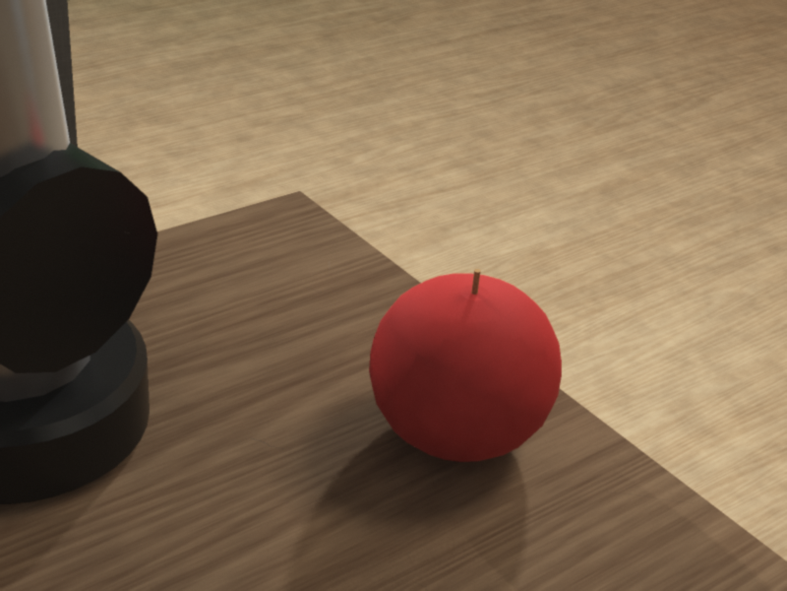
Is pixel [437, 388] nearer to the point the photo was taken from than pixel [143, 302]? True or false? true
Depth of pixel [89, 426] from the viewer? Looks like 474 millimeters.
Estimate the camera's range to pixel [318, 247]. 651 millimeters from the camera.
